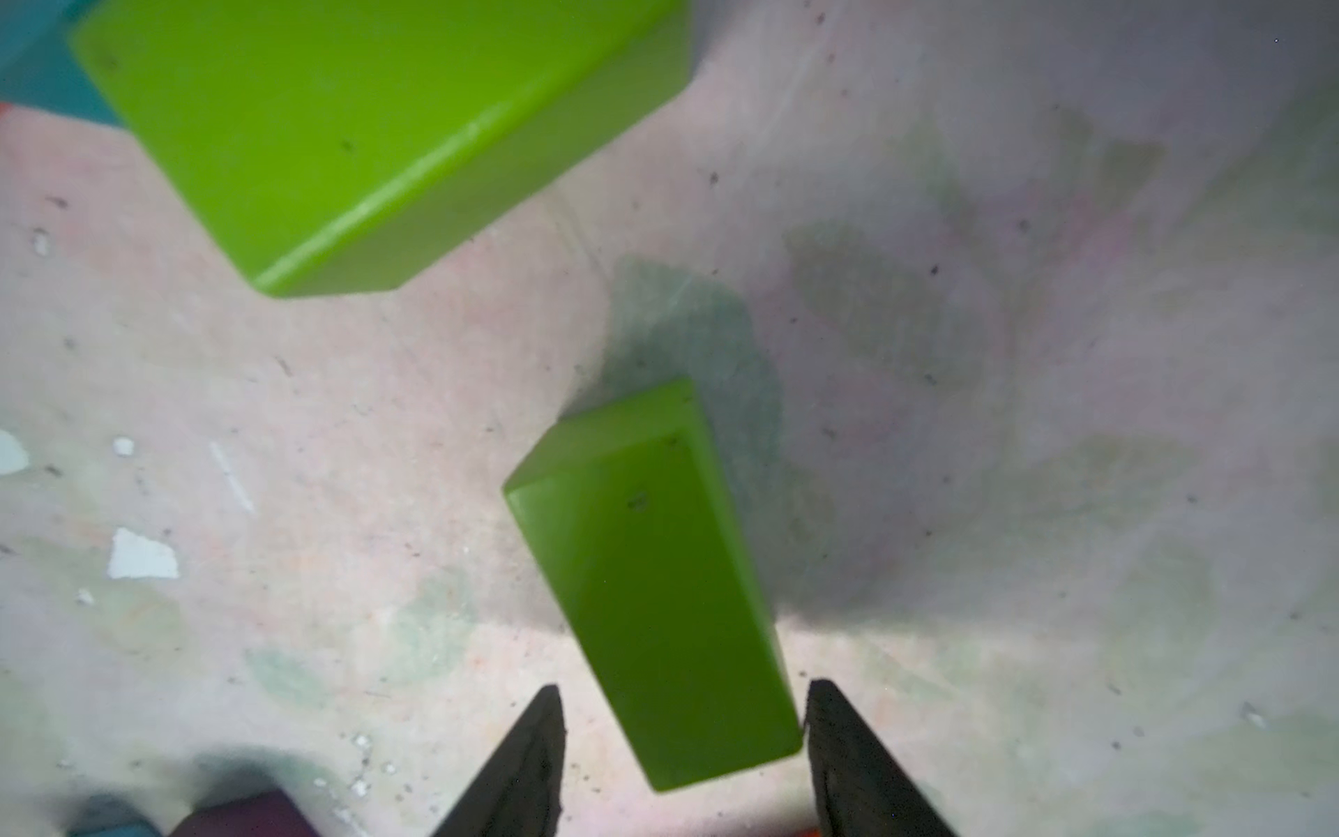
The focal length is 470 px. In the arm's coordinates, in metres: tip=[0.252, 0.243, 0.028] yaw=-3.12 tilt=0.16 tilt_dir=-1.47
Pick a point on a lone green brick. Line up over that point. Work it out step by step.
Lone green brick: at (653, 579)
Where the gripper would land: (675, 696)
Gap right in the picture: about -0.003 m
Gap up in the picture: about 0.036 m
Picture right, in the arm's axes = (cos(yaw), sin(yaw)) = (cos(-3.12), sin(-3.12)) = (-1.000, -0.022)
Picture up, in the arm's axes = (-sin(yaw), cos(yaw)) = (0.022, -1.000)
Move = gap right * picture right + gap up * picture up = -0.003 * (-1.000, -0.022) + 0.036 * (0.022, -1.000) = (0.004, -0.036) m
New position = tip + move = (0.252, 0.243) + (0.004, -0.036) = (0.256, 0.207) m
Length of the move = sqrt(0.004^2 + (-0.036)^2) = 0.036 m
Lined up to begin with (within 0.02 m)? 0.036 >= 0.02, so no
